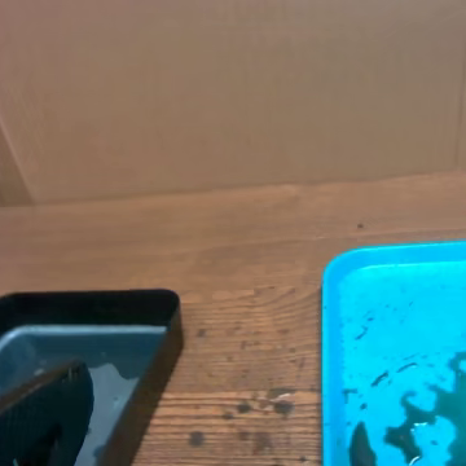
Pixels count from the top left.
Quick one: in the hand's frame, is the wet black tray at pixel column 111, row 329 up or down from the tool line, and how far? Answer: Down 7 inches
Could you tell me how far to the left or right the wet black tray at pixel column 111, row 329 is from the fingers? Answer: Left 6 inches
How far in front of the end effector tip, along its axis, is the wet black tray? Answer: Approx. 9 inches
